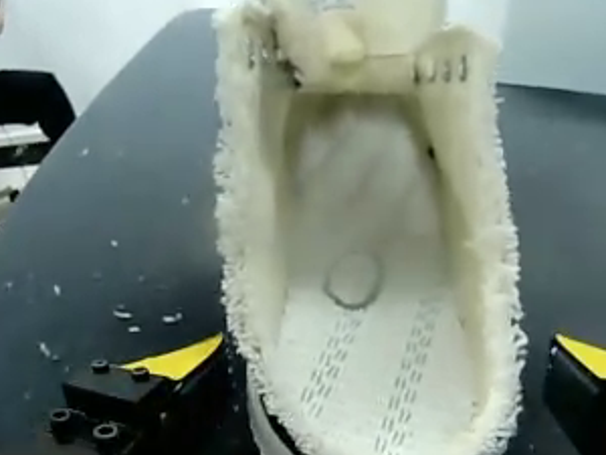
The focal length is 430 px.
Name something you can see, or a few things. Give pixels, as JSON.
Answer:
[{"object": "shoe", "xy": [362, 243]}]

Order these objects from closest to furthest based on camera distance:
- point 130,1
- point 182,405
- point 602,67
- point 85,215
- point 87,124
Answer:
1. point 182,405
2. point 85,215
3. point 87,124
4. point 602,67
5. point 130,1

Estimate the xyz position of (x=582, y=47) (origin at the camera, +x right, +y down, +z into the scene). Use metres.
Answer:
(0.284, -0.188, 0.346)

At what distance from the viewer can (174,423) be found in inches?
3.27

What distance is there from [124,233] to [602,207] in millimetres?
266

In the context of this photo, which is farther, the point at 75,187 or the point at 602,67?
the point at 602,67

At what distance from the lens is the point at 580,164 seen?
0.25m

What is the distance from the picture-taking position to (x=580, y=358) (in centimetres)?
8.2

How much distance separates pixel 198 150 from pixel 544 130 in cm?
25.7

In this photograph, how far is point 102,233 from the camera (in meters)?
0.20

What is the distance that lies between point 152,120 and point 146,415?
260mm

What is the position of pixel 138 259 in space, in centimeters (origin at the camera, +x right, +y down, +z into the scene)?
(-7.5, 1.5, 18.2)

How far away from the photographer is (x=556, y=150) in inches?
10.46

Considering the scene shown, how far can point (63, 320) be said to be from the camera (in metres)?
0.15

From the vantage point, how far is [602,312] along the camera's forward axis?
0.489ft

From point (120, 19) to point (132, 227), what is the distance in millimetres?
1584

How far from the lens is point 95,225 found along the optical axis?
0.659 ft

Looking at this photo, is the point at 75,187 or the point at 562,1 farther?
the point at 562,1
